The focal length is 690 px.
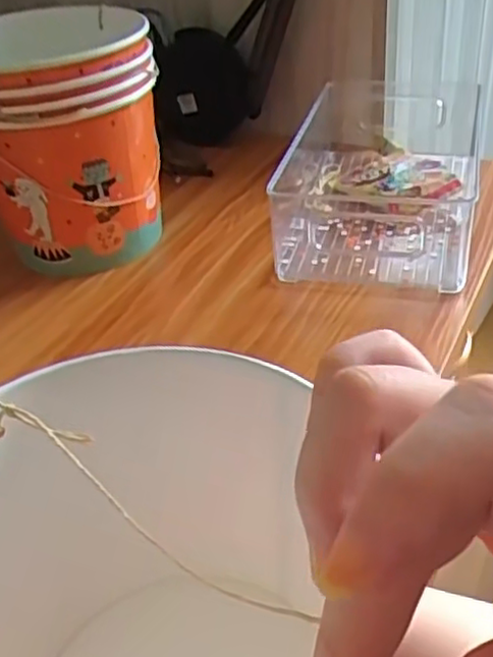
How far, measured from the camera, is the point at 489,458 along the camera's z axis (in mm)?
119

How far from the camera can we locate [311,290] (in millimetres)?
541

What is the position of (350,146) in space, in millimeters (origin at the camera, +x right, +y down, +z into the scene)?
(113, -195, 757)

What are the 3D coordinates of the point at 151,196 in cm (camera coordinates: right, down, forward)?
(-7.9, -10.9, 58.8)

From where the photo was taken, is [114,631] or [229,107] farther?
[229,107]

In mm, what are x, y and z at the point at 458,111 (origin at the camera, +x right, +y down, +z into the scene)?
(213, -216, 704)

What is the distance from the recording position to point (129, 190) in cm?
55.7

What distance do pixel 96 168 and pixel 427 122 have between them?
0.356 meters

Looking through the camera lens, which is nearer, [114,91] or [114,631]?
[114,631]

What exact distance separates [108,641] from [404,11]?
0.584 m

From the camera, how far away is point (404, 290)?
0.519m

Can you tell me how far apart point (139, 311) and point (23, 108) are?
6.35 inches

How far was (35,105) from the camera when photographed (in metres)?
0.493

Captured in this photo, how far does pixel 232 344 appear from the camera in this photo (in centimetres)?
50.4

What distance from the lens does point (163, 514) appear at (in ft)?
0.954

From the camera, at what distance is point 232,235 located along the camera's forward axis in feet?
2.028

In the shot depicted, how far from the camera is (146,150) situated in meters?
0.558

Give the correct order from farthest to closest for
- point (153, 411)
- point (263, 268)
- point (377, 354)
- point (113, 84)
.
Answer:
point (263, 268) → point (113, 84) → point (153, 411) → point (377, 354)

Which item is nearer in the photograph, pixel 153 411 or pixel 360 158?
pixel 153 411

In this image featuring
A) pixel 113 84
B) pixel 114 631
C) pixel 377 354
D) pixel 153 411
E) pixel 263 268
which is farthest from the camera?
pixel 263 268

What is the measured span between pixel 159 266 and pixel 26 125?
0.514ft

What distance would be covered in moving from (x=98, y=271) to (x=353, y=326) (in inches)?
8.73

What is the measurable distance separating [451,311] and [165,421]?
29.4 cm
